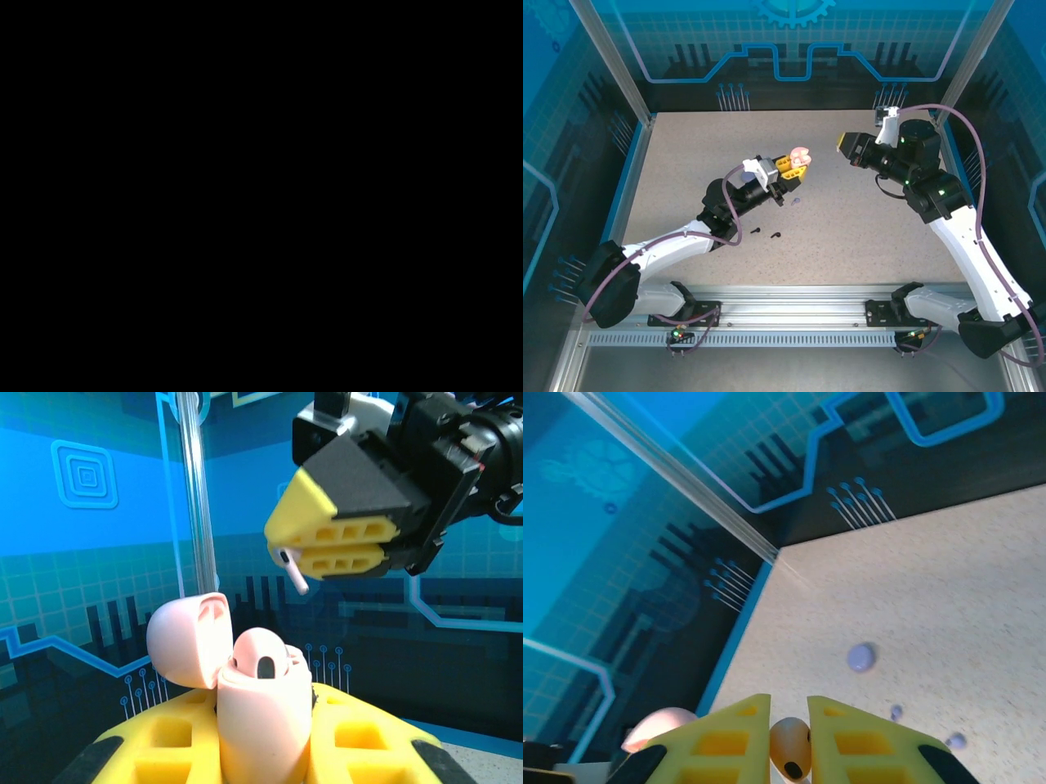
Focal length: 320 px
Depth-wise, of point (357, 561) and the charging case at (261, 719), the nearer is the charging case at (261, 719).
As far as I can tell, point (75, 733) is 57 centimetres from the camera.
Point (171, 613) and the charging case at (261, 719) sit about 3 centimetres from each other.
As the crow flies, point (238, 416) to point (357, 561) is 68 centimetres.
Out of point (201, 476) and point (171, 613), the one further from the camera is point (201, 476).
As far as I can tell, point (86, 608) is 59 centimetres from the camera.
The estimated depth of point (238, 416) from the camera is 74 centimetres.
Point (75, 733) and point (201, 476) sit about 62 centimetres from each other.
